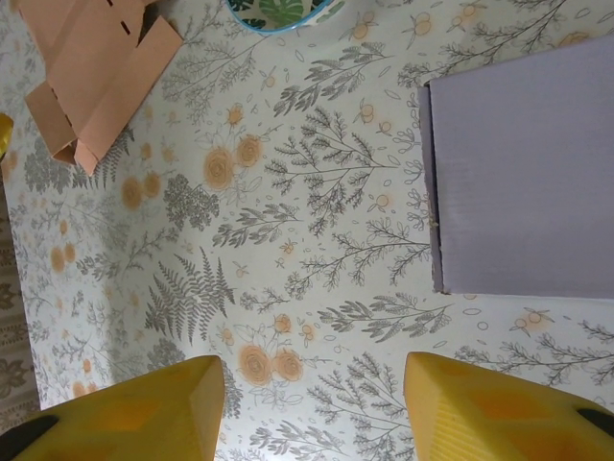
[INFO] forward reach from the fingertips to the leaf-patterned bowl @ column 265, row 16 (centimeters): 25.8
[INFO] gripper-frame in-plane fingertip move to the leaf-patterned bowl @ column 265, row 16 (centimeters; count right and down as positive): (-3.3, -9.9)
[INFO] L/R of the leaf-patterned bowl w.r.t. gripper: left
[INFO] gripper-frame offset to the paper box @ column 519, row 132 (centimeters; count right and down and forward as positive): (11.5, -3.4, 13.7)
